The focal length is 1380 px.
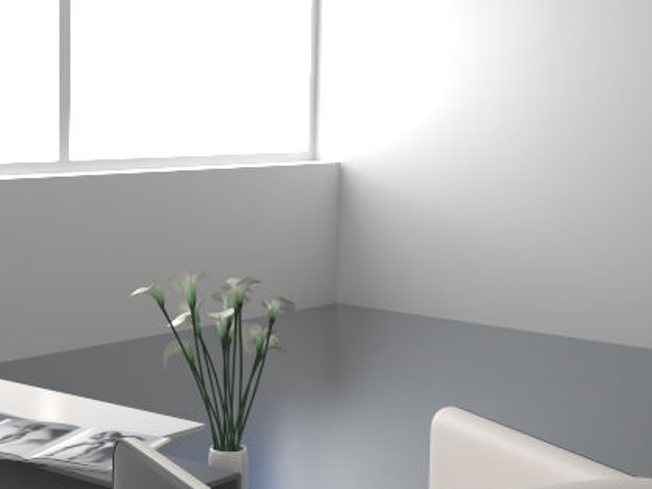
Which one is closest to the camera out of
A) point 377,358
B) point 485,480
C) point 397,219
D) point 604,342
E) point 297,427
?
point 485,480

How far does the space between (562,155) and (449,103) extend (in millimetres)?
770

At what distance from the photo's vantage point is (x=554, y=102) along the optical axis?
7517 millimetres

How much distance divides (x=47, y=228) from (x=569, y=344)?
9.17 ft

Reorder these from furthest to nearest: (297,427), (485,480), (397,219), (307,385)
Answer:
1. (397,219)
2. (307,385)
3. (297,427)
4. (485,480)

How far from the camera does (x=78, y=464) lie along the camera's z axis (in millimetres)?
3609

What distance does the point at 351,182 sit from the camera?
27.5ft

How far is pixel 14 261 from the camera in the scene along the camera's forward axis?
6.47 m

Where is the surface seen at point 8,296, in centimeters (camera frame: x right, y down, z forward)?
(-151, 24, 646)

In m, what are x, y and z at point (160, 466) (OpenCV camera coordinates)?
(-0.29, 0.39, 2.41)

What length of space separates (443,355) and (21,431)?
3.38m

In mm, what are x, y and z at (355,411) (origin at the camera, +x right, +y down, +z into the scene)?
(118, 685, 5696)

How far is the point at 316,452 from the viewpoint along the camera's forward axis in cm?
505

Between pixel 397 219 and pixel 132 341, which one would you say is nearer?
pixel 132 341

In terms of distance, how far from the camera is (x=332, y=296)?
8478mm

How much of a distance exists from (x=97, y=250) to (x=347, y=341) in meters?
1.40

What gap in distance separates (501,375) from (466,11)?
233 cm

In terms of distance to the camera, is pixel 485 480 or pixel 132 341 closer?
pixel 485 480

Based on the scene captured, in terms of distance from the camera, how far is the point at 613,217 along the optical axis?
24.2ft

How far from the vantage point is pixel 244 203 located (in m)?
7.75

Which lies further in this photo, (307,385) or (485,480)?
(307,385)

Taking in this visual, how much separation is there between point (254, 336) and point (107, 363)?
2.67 m

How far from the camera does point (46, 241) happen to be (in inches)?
260
